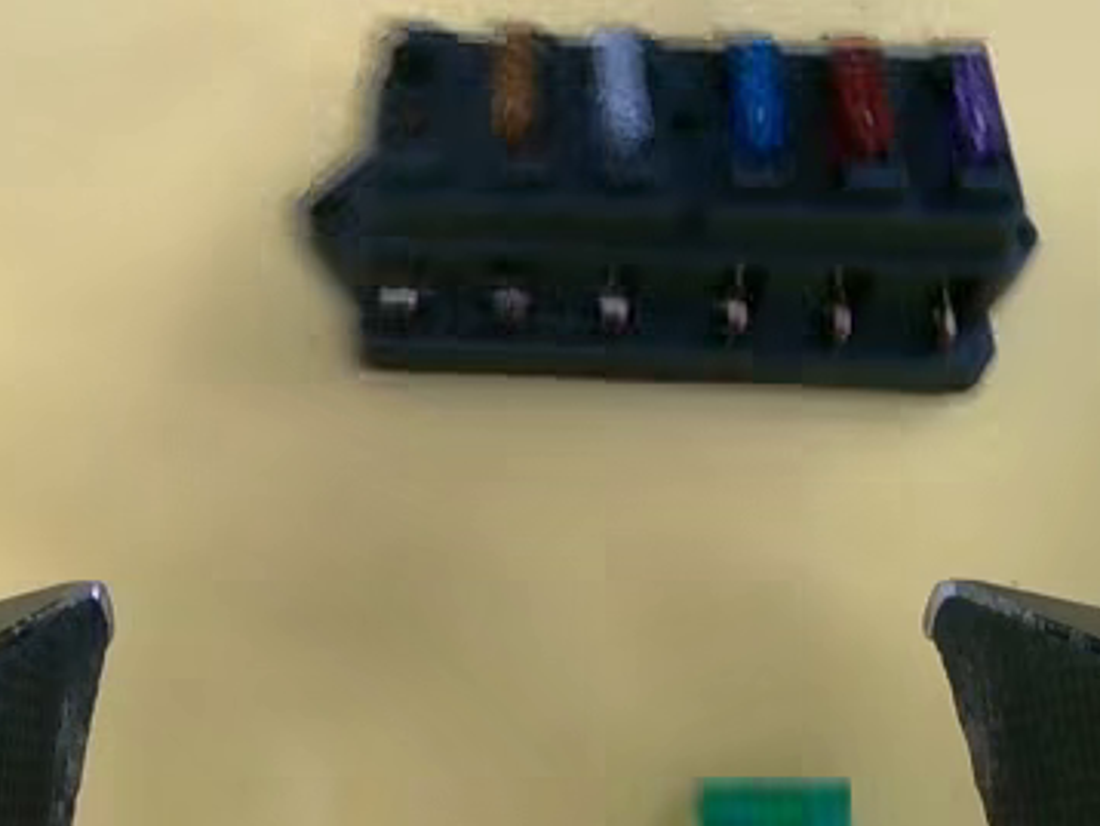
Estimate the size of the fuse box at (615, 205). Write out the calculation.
True size ~ 10.3 cm
Edges: (309, 194), (1033, 221)
Size in pixels = sqrt((1033 - 309)**2 + (221 - 194)**2) = 725 px
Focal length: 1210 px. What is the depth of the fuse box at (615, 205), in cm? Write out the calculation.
Distance from the camera = focal length * true size / size in pixels = 1210 * 10.3 / 725 = 17.2 cm
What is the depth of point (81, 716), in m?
0.096
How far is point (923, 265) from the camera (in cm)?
16.1
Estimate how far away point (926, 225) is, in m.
0.158
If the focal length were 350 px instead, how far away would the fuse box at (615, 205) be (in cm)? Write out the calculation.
Distance from the camera = focal length * true size / size in pixels = 350 * 10.3 / 725 = 5.0 cm
